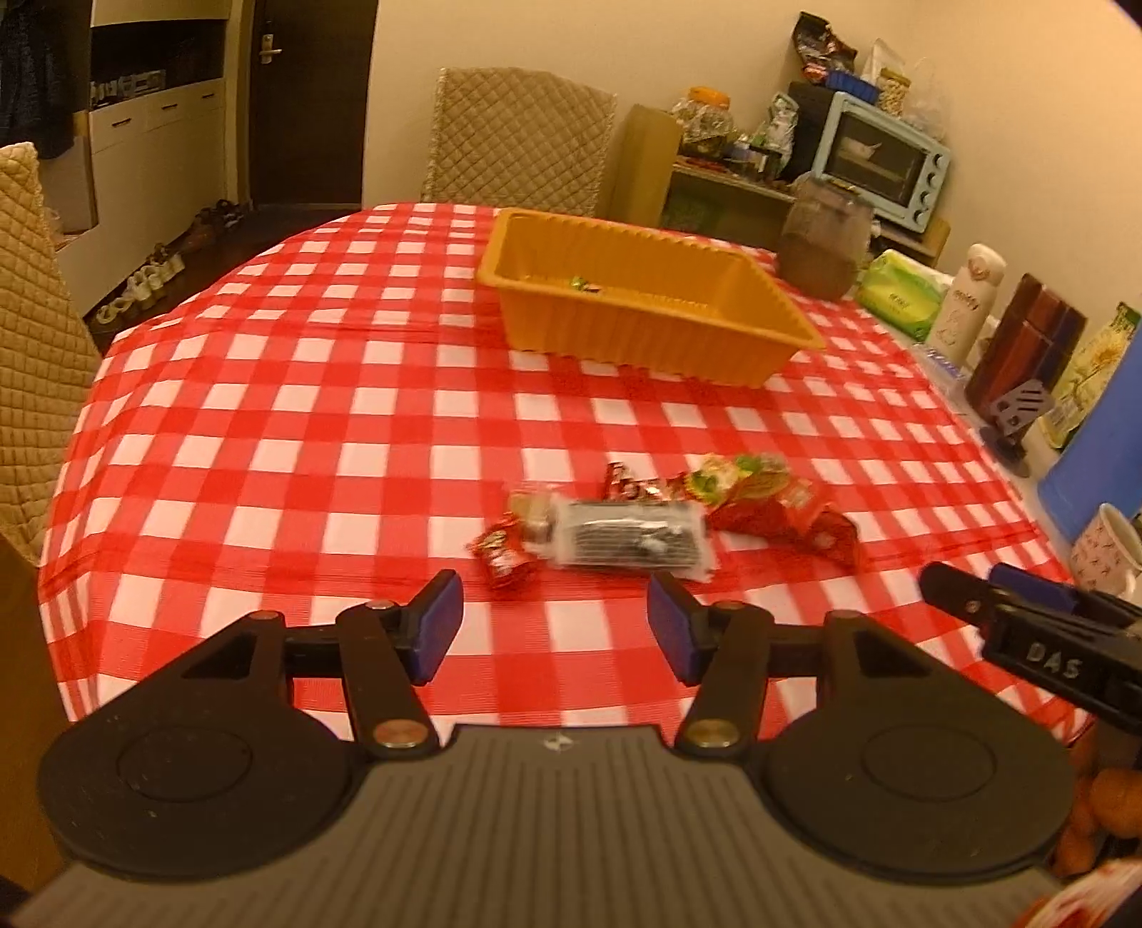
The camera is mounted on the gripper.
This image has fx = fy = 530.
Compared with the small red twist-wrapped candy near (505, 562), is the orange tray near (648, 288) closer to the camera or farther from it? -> Farther
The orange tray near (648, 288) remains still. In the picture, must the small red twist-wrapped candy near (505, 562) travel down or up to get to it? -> Up
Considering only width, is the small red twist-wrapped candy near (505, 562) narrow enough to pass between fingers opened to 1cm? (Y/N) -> N
